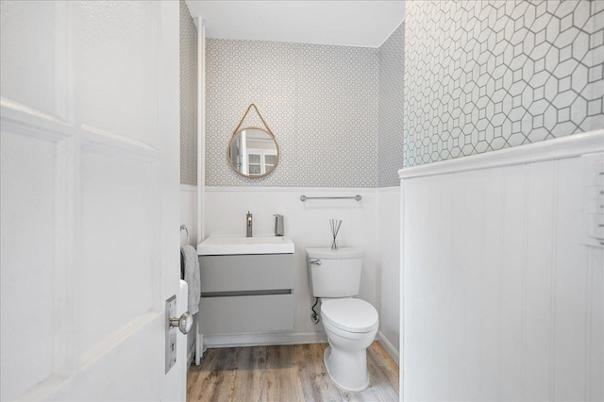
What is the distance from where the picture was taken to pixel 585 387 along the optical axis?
1.71 ft

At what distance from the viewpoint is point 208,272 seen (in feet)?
6.64

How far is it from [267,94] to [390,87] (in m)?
0.98

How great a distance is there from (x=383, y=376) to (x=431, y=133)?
69.2 inches

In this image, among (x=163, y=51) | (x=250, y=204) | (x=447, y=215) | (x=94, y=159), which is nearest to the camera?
(x=94, y=159)

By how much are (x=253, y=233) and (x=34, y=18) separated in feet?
7.37

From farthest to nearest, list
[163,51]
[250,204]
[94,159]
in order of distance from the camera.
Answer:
1. [250,204]
2. [163,51]
3. [94,159]

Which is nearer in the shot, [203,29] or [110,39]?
[110,39]

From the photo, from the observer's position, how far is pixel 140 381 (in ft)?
1.81

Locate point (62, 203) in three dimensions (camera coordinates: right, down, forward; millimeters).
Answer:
(-295, 3, 382)

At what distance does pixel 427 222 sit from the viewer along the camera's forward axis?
1027 mm

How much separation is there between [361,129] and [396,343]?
1712 millimetres

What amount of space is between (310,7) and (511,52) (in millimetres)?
1756

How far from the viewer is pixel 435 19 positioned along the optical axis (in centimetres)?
101

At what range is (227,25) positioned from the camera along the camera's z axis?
7.60 ft

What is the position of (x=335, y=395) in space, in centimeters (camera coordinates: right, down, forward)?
(20, 116, 185)

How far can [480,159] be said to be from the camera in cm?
76

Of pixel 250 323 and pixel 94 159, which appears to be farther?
pixel 250 323

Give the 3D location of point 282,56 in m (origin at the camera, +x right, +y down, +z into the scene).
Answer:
(-0.16, -1.20, 2.56)

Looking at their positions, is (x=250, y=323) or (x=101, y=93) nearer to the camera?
(x=101, y=93)

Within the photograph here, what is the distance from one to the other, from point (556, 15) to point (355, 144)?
6.80 feet

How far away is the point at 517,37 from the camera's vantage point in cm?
69

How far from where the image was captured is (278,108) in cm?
257
